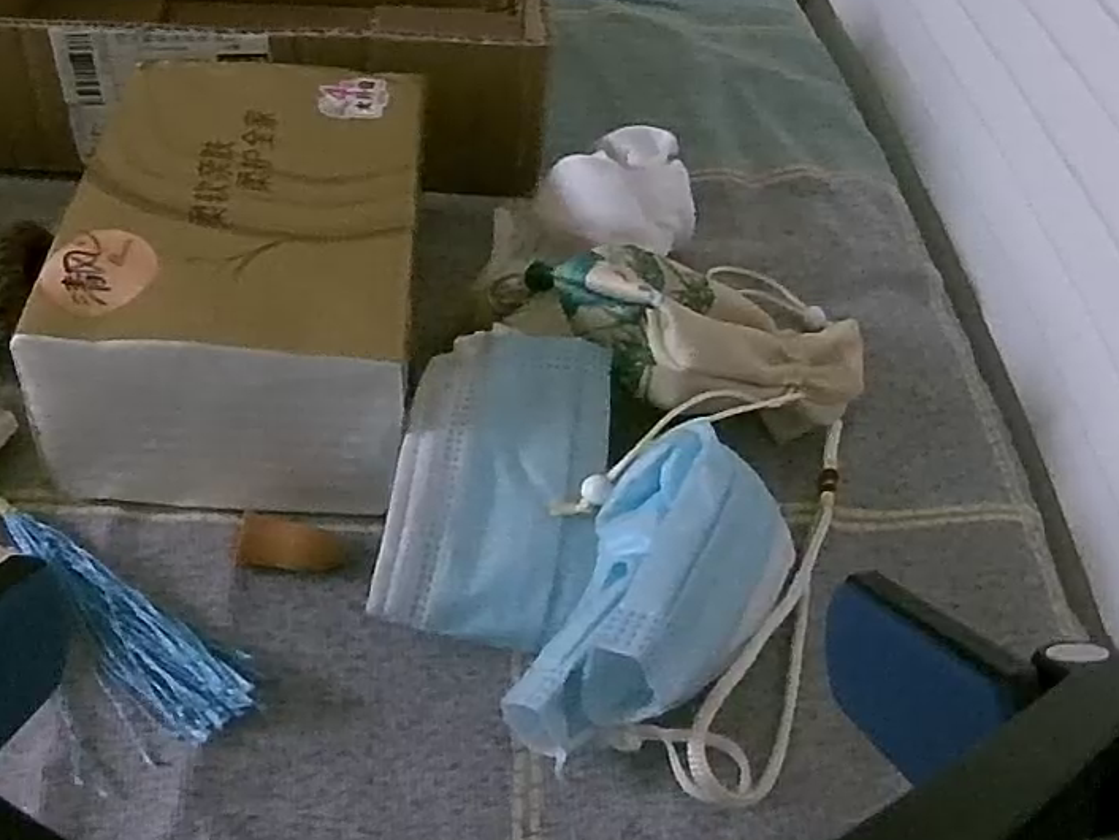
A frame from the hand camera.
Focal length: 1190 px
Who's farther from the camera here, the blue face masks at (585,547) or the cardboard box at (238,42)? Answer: The cardboard box
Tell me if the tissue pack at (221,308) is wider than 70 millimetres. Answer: Yes
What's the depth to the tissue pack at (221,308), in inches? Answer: 10.9 inches
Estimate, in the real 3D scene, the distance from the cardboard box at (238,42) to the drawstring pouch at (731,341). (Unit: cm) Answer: 18.5 centimetres
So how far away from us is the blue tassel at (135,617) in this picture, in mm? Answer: 274 millimetres
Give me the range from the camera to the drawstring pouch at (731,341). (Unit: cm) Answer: 29.8 centimetres
